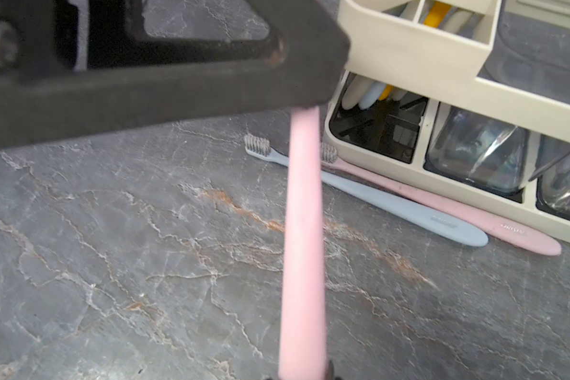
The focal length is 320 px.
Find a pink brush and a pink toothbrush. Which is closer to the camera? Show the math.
Pink brush: at (302, 340), depth ~ 8.4 cm
Pink toothbrush: at (519, 234), depth ~ 22.1 cm
Compare the depths: 8.4 < 22.1
Closer: pink brush
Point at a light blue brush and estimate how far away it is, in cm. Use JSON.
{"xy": [443, 224], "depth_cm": 22.3}
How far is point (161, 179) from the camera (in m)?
0.244
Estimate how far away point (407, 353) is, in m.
0.201
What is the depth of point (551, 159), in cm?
22.3
